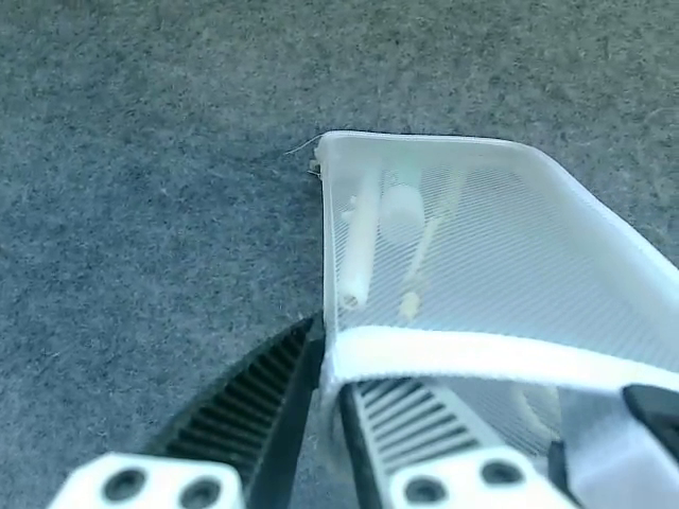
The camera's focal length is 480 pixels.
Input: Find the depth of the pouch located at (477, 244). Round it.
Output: 26 cm
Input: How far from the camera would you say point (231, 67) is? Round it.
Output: 32 cm
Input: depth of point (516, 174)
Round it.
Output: 28 cm
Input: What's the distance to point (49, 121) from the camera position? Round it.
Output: 31 cm
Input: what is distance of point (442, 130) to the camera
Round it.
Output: 30 cm
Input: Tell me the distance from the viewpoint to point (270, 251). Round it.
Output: 29 cm
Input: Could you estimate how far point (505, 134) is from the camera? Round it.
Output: 30 cm
